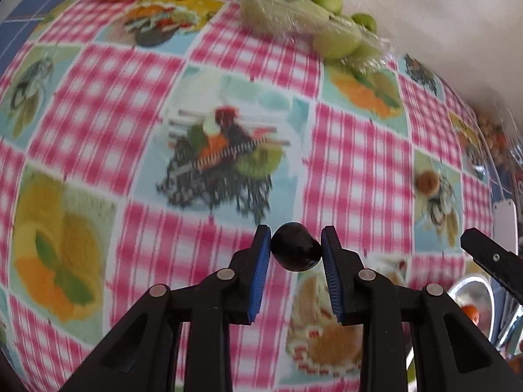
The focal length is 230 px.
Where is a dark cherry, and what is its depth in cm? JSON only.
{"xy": [296, 251], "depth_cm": 10.8}
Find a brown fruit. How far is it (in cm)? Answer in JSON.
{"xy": [428, 181], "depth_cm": 20.5}
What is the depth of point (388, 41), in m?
0.198
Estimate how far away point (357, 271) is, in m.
0.077
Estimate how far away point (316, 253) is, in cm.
10.9
